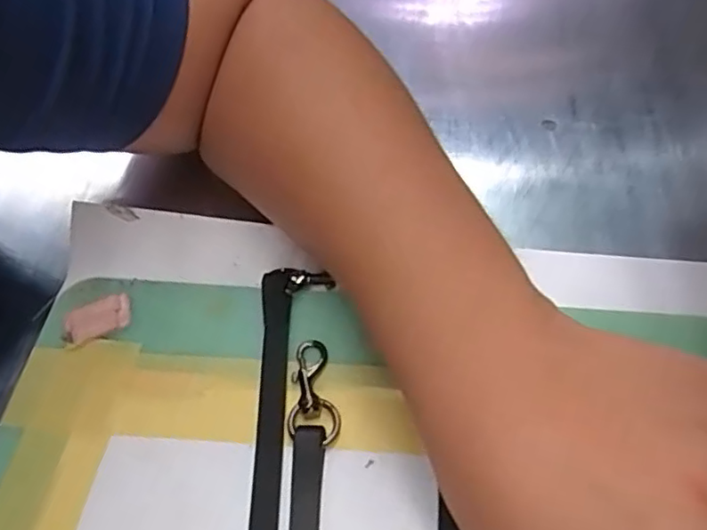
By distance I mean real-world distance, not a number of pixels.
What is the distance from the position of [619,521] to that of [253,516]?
144 mm

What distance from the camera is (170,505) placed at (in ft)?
0.844

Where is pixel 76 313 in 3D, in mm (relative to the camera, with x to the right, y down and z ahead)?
(-140, 25, 306)

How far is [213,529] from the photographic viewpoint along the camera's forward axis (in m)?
0.251

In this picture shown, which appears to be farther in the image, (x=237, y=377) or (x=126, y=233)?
(x=126, y=233)

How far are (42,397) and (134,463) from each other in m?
0.059

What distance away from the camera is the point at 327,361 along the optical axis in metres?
0.288

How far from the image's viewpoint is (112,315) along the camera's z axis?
307mm

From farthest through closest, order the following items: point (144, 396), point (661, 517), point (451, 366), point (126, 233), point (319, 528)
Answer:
point (126, 233)
point (144, 396)
point (319, 528)
point (451, 366)
point (661, 517)

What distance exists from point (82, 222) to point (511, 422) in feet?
0.829

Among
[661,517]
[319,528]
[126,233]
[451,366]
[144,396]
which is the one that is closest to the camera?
[661,517]

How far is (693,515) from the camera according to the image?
173 millimetres

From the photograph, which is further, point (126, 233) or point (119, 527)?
point (126, 233)

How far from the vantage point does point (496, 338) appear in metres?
0.206

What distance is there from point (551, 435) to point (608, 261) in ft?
0.522

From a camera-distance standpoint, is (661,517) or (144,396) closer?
(661,517)

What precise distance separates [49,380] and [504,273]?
0.717 feet

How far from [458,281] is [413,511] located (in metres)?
0.101

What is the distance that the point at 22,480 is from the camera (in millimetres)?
260

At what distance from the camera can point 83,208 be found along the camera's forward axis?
1.081 ft

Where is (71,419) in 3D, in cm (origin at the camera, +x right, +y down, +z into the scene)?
(-12.9, 7.1, 27.8)

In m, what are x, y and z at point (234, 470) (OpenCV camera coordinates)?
(-0.052, 0.090, 0.264)

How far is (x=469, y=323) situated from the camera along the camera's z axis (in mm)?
213
